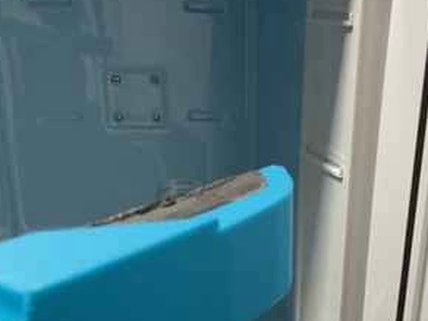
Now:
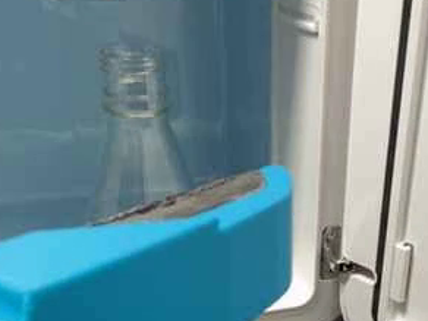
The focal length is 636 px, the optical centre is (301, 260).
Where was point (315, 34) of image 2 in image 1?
[340, 179]
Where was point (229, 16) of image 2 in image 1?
[259, 141]
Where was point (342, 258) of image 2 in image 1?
out of view
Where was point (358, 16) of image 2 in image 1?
[376, 168]
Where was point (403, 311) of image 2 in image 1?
out of view
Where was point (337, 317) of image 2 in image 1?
out of view
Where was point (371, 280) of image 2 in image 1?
out of view
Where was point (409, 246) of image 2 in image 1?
out of view
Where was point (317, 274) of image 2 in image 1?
out of view
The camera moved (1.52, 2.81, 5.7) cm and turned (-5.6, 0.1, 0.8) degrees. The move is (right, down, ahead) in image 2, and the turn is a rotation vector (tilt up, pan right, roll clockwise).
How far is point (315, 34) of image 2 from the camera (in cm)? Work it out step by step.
Same point in image 1: (340, 179)
Lens distortion: small
Without the rotation = (340, 179) rotated by (5.6, -0.1, -0.8) degrees = (338, 114)
Shift in y = 114 - 34 = 80 px
Pixels from centre = 114 - 260 = -146 px
Depth = (focal length × move down - pixels from centre × move ahead) / shift = (636 × 2.81 - (-146) × 5.7) / 80 = (1787.16 - (-832.2)) / 80 = 2619.36 / 80 = 32.7 cm
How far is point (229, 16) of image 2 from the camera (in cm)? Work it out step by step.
Same point in image 1: (259, 141)
Lens distortion: small
Without the rotation = (259, 141) rotated by (5.6, -0.1, -0.8) degrees = (255, 76)
Shift in y = 76 - 16 = 60 px
Pixels from centre = 76 - 260 = -184 px
Depth = (focal length × move down - pixels from centre × move ahead) / shift = (636 × 2.81 - (-184) × 5.7) / 60 = (1787.16 - (-1048.8)) / 60 = 2835.96 / 60 = 47.3 cm
